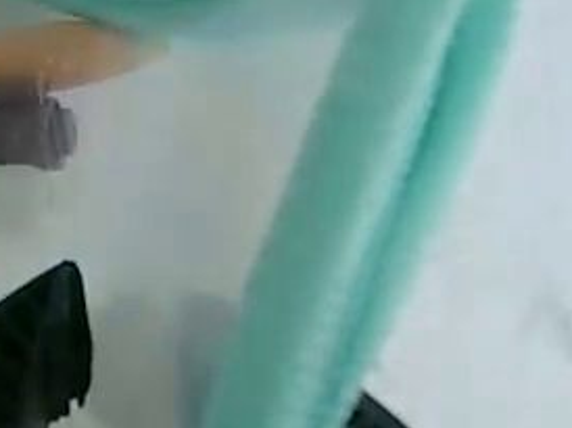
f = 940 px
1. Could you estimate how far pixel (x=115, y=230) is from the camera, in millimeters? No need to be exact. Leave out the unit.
140
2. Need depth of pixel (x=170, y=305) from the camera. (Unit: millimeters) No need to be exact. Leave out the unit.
146
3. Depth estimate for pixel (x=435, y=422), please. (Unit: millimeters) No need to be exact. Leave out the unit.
166
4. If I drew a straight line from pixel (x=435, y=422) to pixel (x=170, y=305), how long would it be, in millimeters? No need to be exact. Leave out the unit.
53
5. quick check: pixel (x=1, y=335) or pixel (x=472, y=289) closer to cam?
pixel (x=1, y=335)
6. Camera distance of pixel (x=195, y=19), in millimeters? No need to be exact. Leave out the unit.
131
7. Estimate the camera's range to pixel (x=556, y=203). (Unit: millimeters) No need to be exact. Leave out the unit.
157
